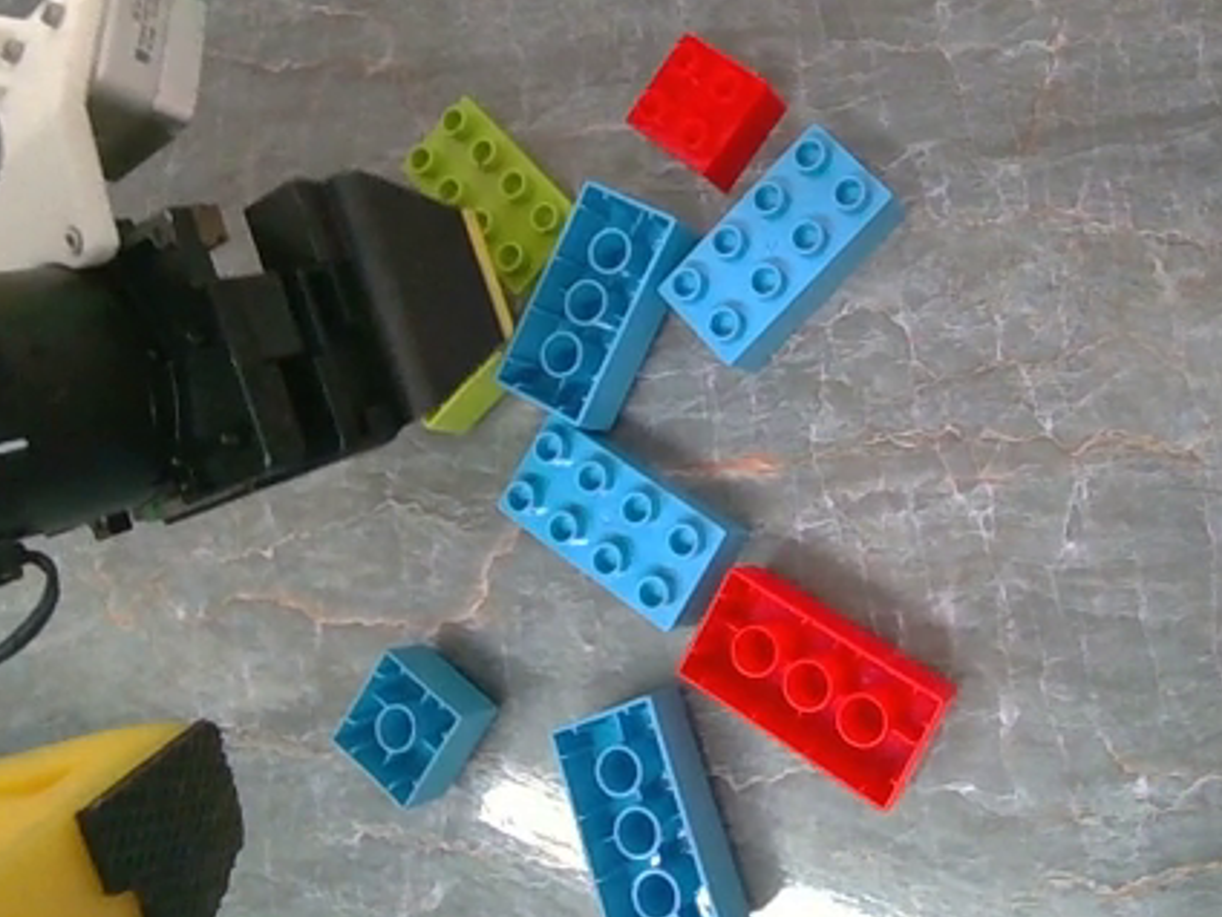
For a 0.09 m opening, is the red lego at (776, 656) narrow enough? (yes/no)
Yes

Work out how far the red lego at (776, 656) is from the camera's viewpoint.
The camera is 0.285 m from the red lego at (776, 656).

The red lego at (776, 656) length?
About 0.064 m, I think.

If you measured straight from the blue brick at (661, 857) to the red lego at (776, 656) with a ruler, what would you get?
0.062 m

